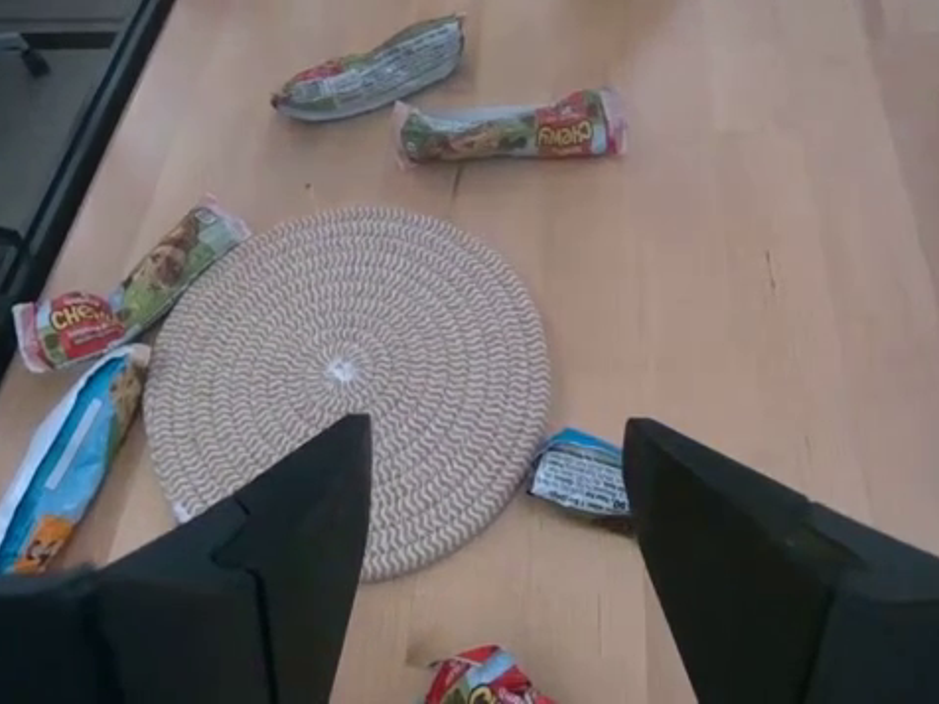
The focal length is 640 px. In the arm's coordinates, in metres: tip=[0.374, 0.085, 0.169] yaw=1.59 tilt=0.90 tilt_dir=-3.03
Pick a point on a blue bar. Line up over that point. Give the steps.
Blue bar: pixel (68, 458)
Going straight down, the gripper lands at: (514, 613)
Error right in the picture ≈ -0.199 m
Error up in the picture ≈ 0.065 m
Picture right, in the arm's axes = (cos(yaw), sin(yaw)) = (cos(1.59), sin(1.59)) = (-0.019, 1.000)
Picture up, in the arm's axes = (-sin(yaw), cos(yaw)) = (-1.000, -0.019)
Move = error right × picture right + error up × picture up = -0.199 × (-0.019, 1.000) + 0.065 × (-1.000, -0.019) = (-0.061, -0.200) m
Target = tip + move = (0.374, 0.085) + (-0.061, -0.200) = (0.313, -0.115) m
Distance to move = √((-0.061)² + (-0.200)²) = 0.209 m
Lined up before the move (within 0.02 m)? 0.209 ≥ 0.02, so no
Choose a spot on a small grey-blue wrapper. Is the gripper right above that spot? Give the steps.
Small grey-blue wrapper: pixel (577, 474)
Going straight down, the gripper lands at: (514, 613)
Error right in the picture ≈ 0.029 m
Error up in the picture ≈ 0.049 m
Picture right, in the arm's axes = (cos(yaw), sin(yaw)) = (cos(1.59), sin(1.59)) = (-0.019, 1.000)
Picture up, in the arm's axes = (-sin(yaw), cos(yaw)) = (-1.000, -0.019)
Move = error right × picture right + error up × picture up = 0.029 × (-0.019, 1.000) + 0.049 × (-1.000, -0.019) = (-0.050, 0.028) m
Target = tip + move = (0.374, 0.085) + (-0.050, 0.028) = (0.324, 0.113) m
Distance to move = √((-0.050)² + 0.028²) = 0.057 m
Lined up (within 0.02 m)? 0.057 ≥ 0.02, so no
